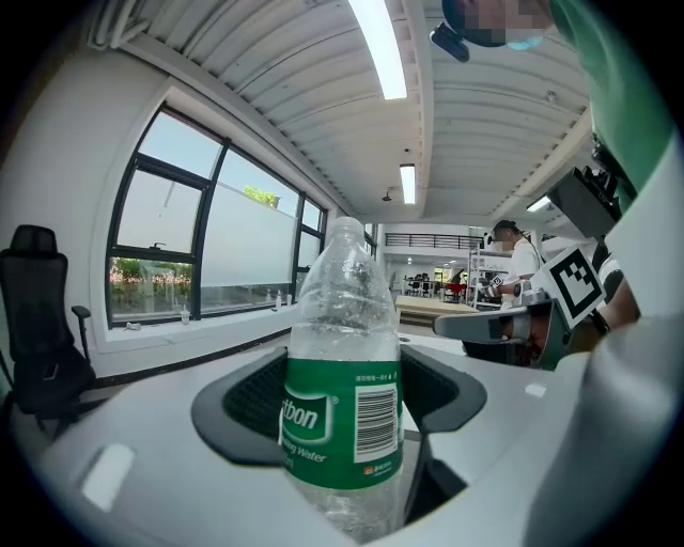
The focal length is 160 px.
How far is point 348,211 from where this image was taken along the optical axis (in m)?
3.864

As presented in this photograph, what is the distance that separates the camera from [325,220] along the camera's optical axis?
3.539 m

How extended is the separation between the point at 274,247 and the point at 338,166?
167.8 cm

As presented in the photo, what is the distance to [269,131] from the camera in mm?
1502

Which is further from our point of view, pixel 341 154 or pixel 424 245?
pixel 424 245

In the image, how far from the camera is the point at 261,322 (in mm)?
1867

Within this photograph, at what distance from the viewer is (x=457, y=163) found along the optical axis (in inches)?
69.92

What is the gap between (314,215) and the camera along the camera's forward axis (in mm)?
3306

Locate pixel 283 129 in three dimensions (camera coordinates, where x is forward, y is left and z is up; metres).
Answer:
(1.607, 0.717, 1.818)

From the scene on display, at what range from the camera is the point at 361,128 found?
1551 millimetres

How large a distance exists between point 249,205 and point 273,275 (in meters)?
1.076

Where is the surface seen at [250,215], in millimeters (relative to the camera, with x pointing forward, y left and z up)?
(1935, 1192, 756)

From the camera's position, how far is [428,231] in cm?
480.7

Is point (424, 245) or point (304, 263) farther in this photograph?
point (424, 245)

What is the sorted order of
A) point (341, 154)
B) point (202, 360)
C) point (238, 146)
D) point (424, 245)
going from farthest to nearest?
point (424, 245) > point (341, 154) > point (238, 146) > point (202, 360)

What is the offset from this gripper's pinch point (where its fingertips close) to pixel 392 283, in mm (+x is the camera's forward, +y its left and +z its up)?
(5237, -1791, -353)

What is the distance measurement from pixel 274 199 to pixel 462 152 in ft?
9.091

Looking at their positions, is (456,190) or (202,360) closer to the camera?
(202,360)

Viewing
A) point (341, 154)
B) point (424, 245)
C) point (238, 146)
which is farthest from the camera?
point (424, 245)

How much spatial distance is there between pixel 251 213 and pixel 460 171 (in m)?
3.127

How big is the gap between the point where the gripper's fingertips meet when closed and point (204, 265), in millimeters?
1987

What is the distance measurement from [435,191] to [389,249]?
2.614 m

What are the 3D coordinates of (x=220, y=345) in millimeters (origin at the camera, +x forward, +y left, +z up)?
(1363, 1233, -766)

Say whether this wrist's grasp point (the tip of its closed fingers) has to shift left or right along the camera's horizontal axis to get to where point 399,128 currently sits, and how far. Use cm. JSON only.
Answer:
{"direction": "right", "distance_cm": 68.0}

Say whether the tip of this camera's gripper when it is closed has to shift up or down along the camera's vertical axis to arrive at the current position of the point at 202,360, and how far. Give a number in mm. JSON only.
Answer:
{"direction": "down", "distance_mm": 809}

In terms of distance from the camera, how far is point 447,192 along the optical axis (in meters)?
2.571

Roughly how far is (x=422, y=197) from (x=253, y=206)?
2.804 meters
